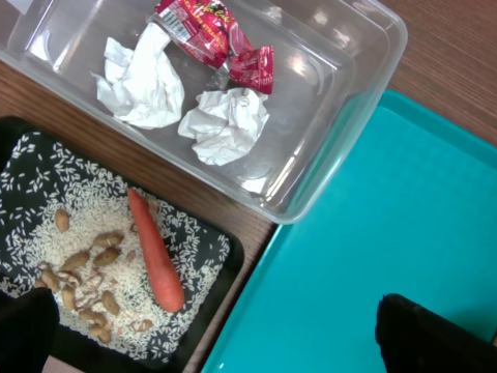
Query: Teleop check: in the wrist view, should I jog up or down to line up with the red wrapper at <198, 21>, and how far (centimeters)?
Result: Up 7.4 centimeters
Query: Relative to where the hand is now, is the bare teal serving tray at <422, 228> left or right?
Result: Right
Query: How far does the hand need to go straight ahead to be even with the carrot at <166, 281> (centimeters)?
Result: ~18.4 centimeters
